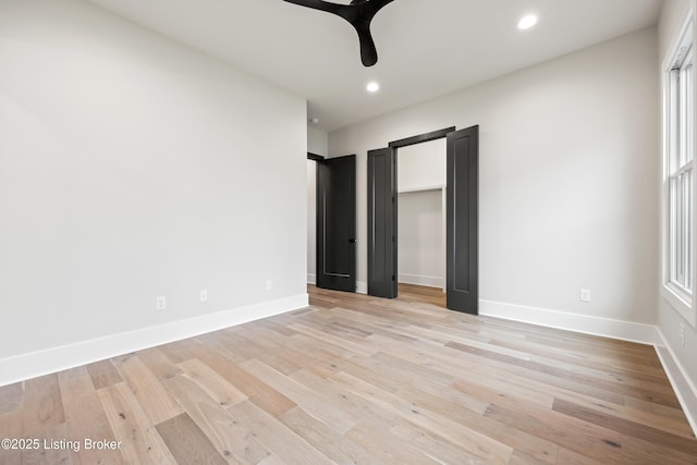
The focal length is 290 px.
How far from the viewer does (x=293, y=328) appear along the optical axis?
3170mm

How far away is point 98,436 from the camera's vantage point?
4.91 feet

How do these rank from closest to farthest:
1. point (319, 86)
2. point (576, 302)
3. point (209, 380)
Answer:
point (209, 380) → point (576, 302) → point (319, 86)

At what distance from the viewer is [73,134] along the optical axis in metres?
2.31

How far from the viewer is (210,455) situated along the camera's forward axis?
136cm

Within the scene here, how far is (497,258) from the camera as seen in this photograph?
357 centimetres

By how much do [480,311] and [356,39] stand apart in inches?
132

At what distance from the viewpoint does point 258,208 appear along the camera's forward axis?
11.7ft

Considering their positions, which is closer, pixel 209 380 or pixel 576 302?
pixel 209 380

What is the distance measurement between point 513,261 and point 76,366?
4.26m

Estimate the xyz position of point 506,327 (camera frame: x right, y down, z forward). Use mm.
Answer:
(1706, 1020, 3162)

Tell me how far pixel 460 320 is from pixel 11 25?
15.2 ft

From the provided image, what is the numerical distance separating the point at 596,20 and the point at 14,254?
4998 mm

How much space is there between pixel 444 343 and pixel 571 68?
3124mm

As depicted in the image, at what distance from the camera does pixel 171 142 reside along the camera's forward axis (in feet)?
9.30

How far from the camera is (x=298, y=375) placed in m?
2.13

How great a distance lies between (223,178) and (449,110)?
3046 millimetres

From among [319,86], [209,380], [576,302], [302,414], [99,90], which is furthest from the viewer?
[319,86]

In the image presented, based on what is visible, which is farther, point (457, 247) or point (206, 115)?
point (457, 247)

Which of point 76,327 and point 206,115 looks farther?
point 206,115

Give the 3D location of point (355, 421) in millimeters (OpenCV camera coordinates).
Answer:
(39, 1031, 1598)

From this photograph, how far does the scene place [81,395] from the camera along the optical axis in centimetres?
187

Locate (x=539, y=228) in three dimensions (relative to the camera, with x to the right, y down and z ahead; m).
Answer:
(2.13, -0.05, 3.27)
